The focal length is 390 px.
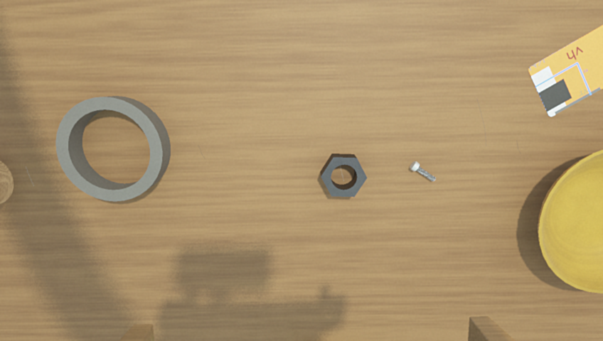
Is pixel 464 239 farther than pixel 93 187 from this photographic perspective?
Yes

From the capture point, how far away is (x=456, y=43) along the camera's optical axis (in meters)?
0.363

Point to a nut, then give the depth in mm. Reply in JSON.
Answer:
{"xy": [349, 186], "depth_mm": 379}

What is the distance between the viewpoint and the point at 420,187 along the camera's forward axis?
1.294 ft

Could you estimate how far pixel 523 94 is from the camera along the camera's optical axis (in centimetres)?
37.3

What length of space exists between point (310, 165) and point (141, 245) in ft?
0.646

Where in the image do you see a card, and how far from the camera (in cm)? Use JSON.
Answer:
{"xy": [570, 72], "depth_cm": 36.8}

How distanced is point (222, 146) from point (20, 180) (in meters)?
0.208

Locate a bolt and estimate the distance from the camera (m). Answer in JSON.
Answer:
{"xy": [421, 170], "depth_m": 0.383}

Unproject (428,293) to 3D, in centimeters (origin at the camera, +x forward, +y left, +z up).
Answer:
(42.1, -13.8, -13.3)

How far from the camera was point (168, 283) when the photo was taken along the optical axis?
16.47 inches

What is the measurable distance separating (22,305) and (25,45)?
0.906 ft

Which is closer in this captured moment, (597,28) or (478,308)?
(597,28)

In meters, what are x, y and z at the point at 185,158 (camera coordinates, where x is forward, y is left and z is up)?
(0.387, 0.115, 0.012)

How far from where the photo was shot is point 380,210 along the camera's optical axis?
15.74 inches

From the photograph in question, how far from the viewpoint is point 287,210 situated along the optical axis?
40.0 centimetres

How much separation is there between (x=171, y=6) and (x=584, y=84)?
0.395 meters

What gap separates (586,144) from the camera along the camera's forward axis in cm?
38.4

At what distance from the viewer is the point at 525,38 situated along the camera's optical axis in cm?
36.2
